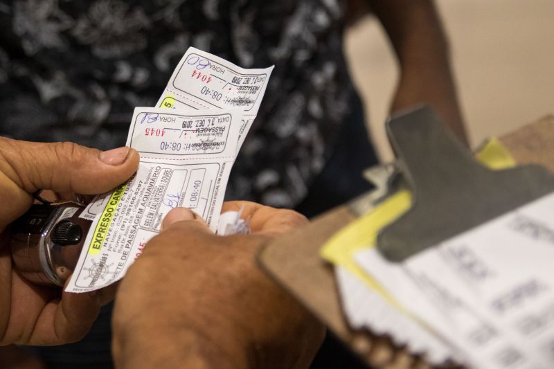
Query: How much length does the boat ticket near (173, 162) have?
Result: 14.2 centimetres
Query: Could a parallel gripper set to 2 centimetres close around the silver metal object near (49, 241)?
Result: No
